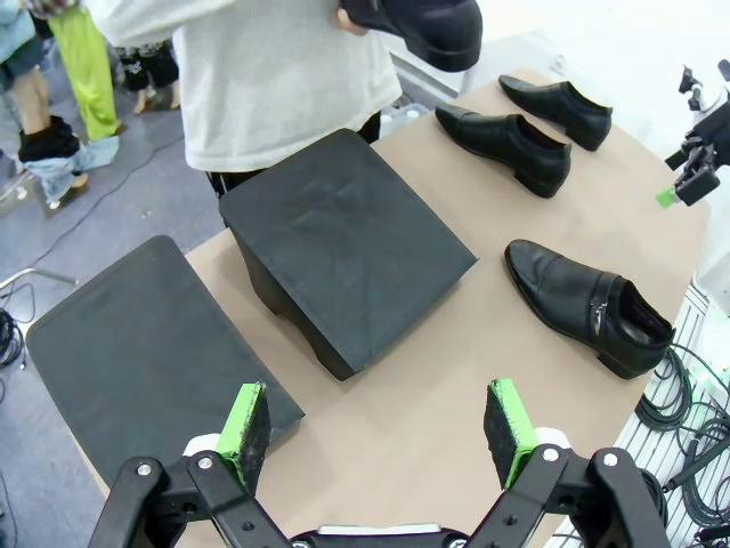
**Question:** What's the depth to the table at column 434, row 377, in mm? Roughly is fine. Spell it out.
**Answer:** four hundred eighty-three millimetres

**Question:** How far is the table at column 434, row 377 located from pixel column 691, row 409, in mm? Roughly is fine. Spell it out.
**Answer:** six hundred two millimetres

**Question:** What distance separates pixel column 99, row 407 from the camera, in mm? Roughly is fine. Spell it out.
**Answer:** three hundred thirty-seven millimetres

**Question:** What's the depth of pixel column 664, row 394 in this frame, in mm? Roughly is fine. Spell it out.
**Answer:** six hundred twenty-one millimetres

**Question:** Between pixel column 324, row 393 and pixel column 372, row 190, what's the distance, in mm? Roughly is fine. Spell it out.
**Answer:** two hundred fifty-two millimetres

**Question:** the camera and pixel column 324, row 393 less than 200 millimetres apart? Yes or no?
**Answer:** no

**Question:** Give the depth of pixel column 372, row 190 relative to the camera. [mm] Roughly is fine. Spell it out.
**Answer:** five hundred four millimetres

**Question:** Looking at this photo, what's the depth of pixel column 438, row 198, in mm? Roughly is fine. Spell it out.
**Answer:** six hundred thirty-five millimetres

